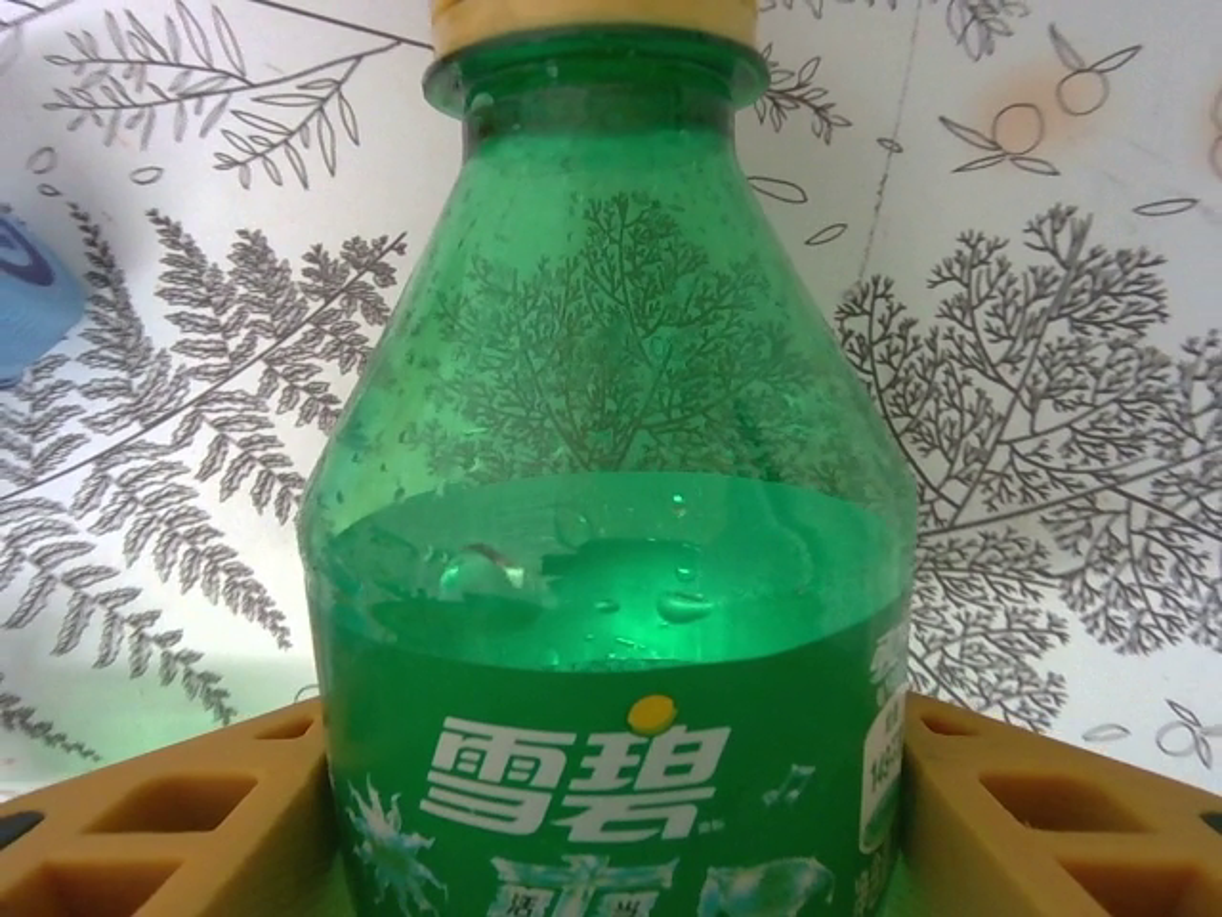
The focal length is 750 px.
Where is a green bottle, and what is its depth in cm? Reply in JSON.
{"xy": [611, 572], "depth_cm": 5.7}
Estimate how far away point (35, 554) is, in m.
0.130
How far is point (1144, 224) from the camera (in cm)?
10.3
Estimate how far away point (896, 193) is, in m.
0.105
